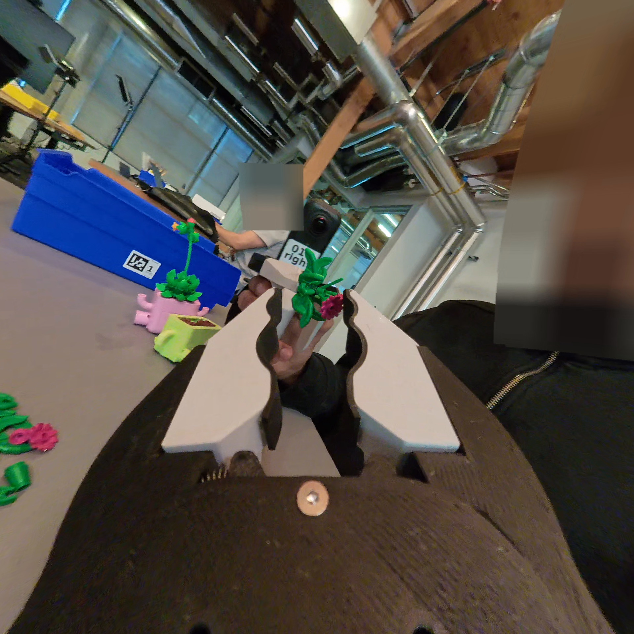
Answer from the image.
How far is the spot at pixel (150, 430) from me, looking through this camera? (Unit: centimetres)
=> Estimated at 7 centimetres.
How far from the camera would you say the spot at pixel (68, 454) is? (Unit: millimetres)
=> Approximately 147 millimetres.
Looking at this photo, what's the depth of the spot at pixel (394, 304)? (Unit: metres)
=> About 3.43 metres.
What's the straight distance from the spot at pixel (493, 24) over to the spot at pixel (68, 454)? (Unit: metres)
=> Around 3.46 metres.
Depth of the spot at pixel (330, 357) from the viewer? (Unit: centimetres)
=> Around 339 centimetres.
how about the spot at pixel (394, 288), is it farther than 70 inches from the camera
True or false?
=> True
